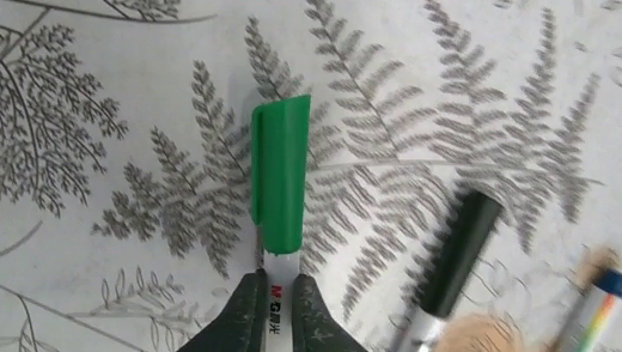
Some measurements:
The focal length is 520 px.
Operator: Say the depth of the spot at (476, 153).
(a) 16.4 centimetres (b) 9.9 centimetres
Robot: a
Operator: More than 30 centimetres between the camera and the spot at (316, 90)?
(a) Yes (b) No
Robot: b
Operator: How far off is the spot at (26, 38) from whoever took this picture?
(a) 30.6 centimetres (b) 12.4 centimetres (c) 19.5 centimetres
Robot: b
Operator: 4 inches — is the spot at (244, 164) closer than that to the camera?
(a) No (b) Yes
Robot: a
